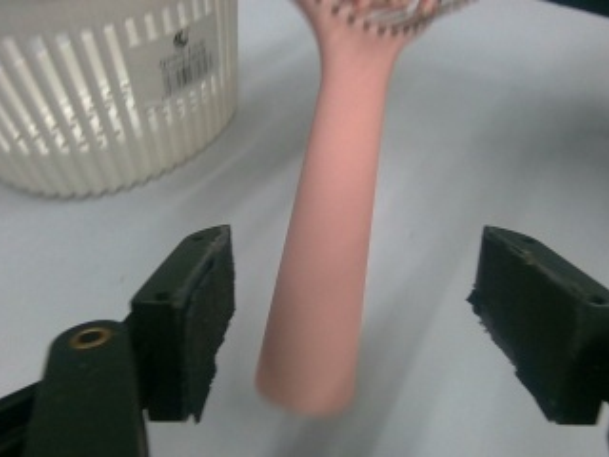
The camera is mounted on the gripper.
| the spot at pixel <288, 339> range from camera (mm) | 122 |
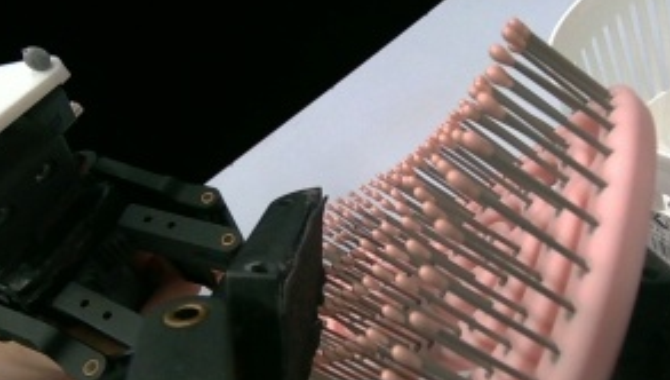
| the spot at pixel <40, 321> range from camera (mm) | 169 |
